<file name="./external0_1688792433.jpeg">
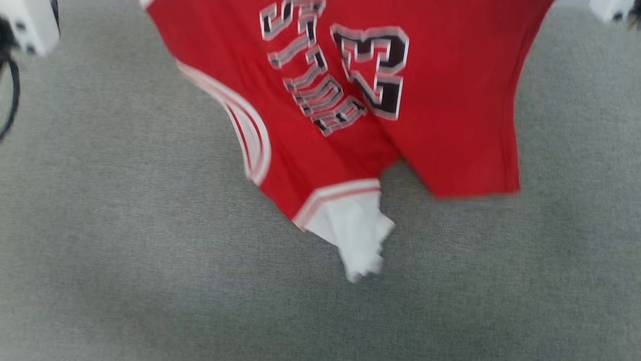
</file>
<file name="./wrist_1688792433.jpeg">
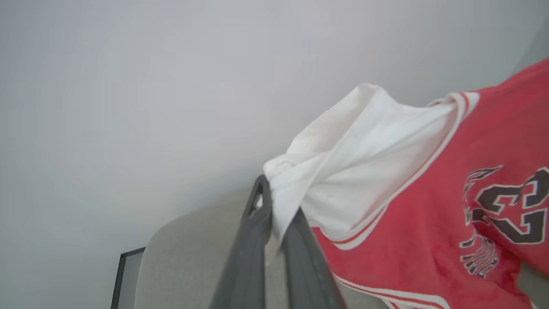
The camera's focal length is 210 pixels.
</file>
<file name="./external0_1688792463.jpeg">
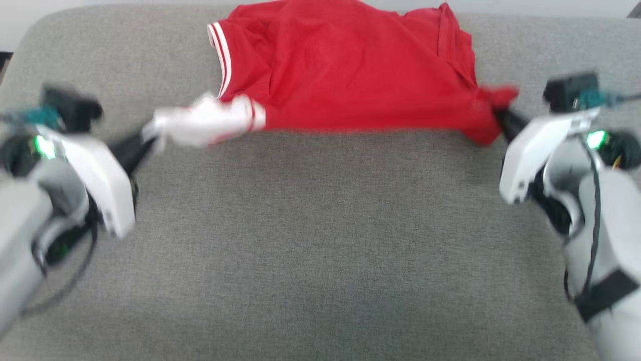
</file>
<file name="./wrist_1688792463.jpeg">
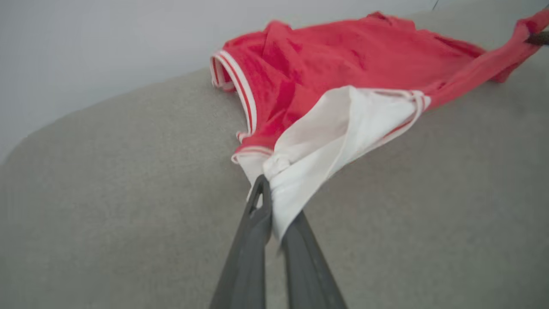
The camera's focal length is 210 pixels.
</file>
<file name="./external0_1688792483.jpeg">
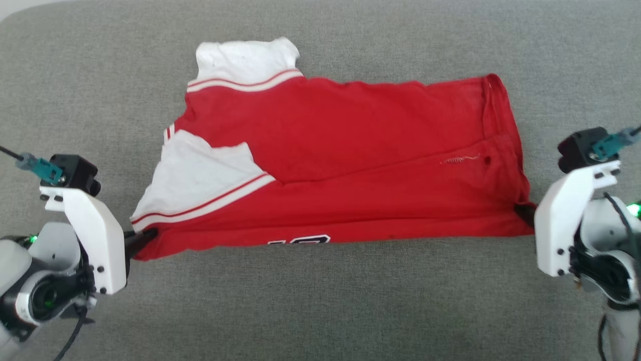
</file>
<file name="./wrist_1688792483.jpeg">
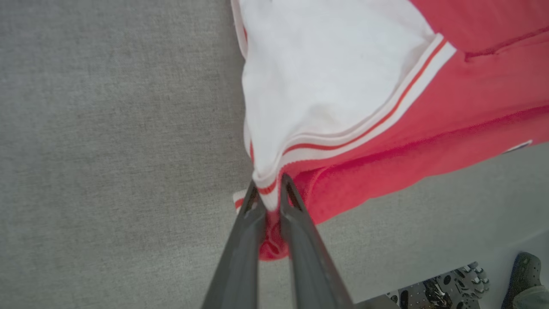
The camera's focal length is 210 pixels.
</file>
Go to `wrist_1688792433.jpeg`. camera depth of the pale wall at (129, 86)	37 cm
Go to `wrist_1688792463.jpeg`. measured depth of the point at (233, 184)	25 cm
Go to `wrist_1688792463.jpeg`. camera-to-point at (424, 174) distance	23 cm
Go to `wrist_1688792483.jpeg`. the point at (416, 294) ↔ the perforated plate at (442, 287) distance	6 cm
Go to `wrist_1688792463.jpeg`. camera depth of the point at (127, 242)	23 cm
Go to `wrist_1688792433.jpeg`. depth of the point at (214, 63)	37 cm
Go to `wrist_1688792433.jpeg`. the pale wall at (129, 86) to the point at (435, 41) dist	56 cm
